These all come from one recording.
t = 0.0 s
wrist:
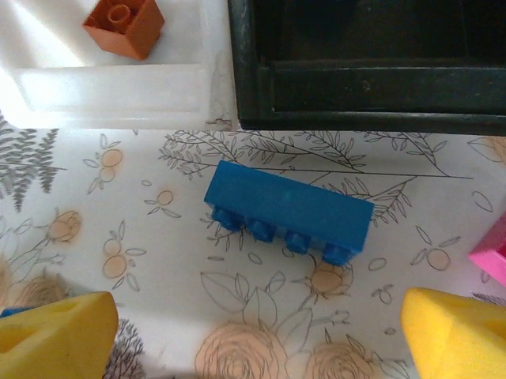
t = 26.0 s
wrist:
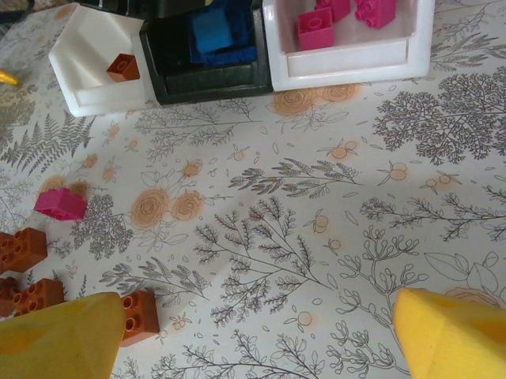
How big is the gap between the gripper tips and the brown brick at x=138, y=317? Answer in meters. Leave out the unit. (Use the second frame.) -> 0.167
